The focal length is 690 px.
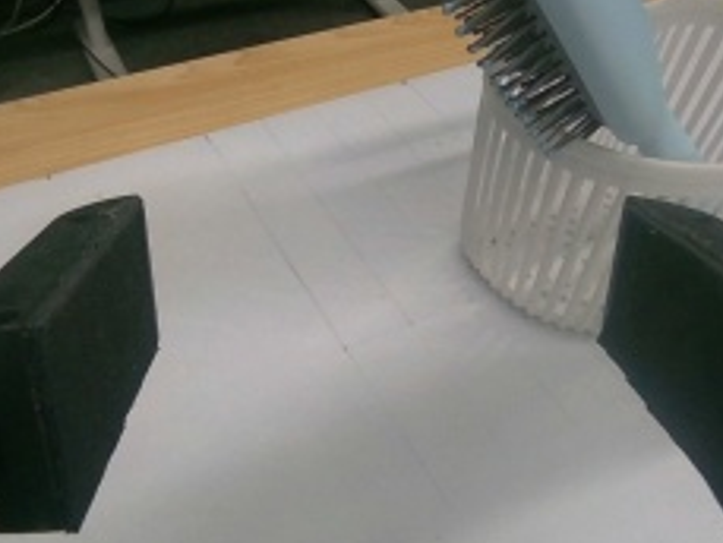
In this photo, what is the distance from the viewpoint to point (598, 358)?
0.274 metres

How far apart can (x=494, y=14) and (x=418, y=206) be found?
0.154m

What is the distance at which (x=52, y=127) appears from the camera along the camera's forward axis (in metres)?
0.377

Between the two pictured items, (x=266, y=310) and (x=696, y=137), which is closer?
(x=266, y=310)

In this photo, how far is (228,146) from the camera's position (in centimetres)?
34.6

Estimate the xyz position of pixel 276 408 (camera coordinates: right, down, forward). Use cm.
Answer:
(-3.1, 5.0, 24.7)

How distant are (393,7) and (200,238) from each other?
63.56 inches

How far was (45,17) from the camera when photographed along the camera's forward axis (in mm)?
1609

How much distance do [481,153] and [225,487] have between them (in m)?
0.150

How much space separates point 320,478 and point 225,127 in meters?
0.199

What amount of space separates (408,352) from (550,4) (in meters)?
0.144

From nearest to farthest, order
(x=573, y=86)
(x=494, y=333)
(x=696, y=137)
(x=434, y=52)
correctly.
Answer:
1. (x=573, y=86)
2. (x=494, y=333)
3. (x=696, y=137)
4. (x=434, y=52)

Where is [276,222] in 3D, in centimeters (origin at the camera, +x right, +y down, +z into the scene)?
(-3.9, -2.2, 31.2)

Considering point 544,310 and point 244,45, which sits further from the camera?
point 244,45

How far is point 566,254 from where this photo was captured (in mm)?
247

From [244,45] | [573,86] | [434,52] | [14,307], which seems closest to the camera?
[14,307]

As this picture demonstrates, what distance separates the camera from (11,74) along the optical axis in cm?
148.6

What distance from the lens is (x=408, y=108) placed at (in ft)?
1.245

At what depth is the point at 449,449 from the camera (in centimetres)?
24.2

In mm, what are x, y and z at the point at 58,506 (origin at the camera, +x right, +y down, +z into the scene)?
(-35, 27, 77)

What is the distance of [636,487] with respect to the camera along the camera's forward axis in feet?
0.780

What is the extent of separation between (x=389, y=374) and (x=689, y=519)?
0.375 feet

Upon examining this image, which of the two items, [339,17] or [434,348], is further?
[339,17]
